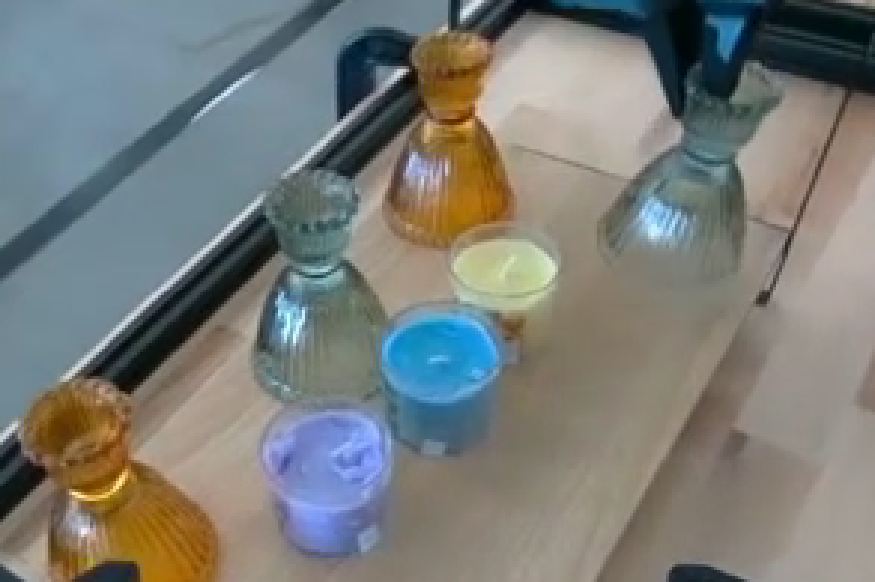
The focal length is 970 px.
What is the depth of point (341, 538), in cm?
37.8
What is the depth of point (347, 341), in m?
0.43
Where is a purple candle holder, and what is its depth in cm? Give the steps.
Pixel: (327, 446)
Opposite edges: (327, 404), (327, 553)
Apparent size = 553 - 404 = 149 px
True size ≈ 5.9 cm
Distance from the camera = focal length · true size / apparent size = 970 · 5.9 / 149 = 38.4 cm
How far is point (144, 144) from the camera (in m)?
2.14
